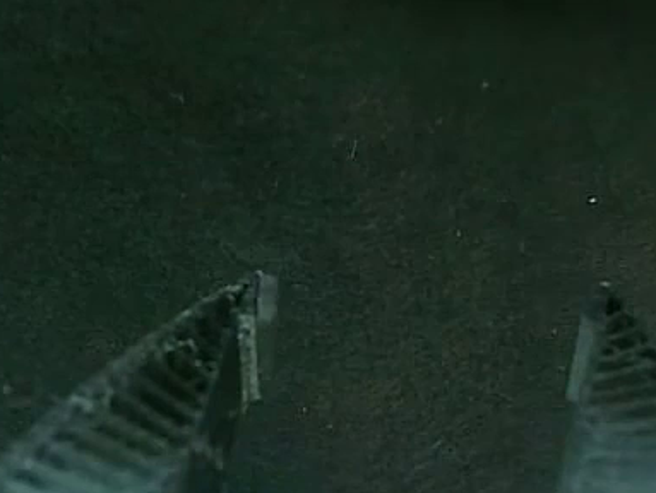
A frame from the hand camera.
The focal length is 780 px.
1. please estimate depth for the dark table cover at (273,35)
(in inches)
about 7.3 in
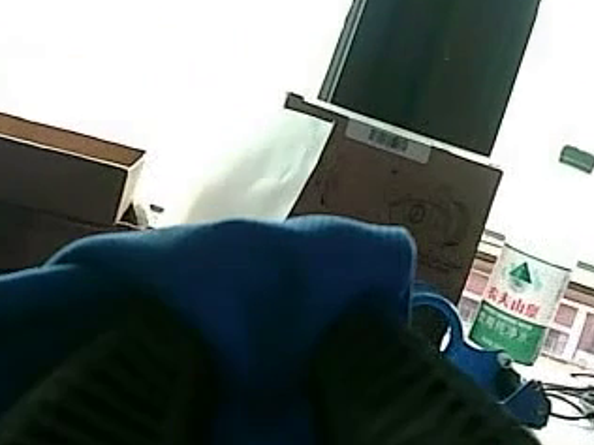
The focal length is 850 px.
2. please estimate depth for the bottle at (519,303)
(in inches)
about 28.2 in
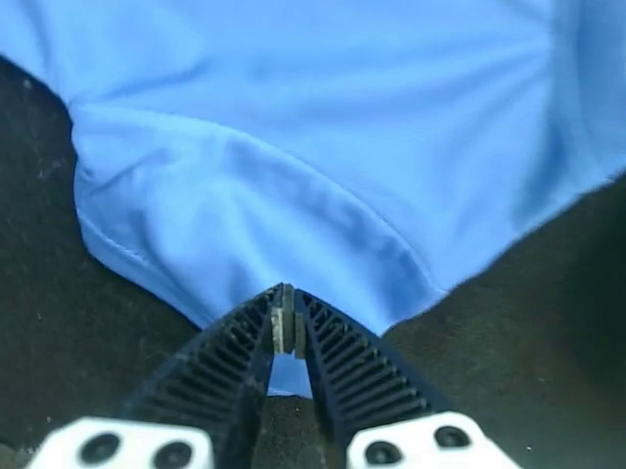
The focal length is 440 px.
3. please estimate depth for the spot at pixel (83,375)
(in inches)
about 7.7 in
